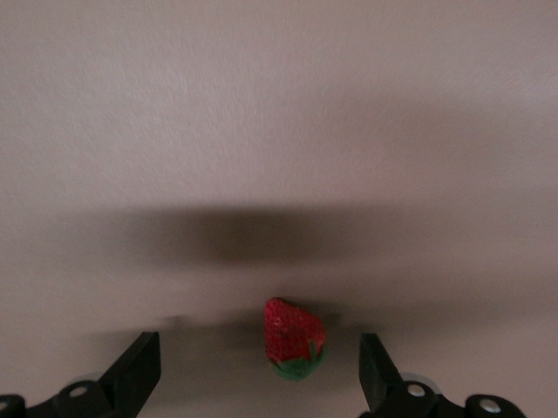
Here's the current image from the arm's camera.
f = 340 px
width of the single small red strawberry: 3cm
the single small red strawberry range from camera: 15cm
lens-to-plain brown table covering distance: 16cm
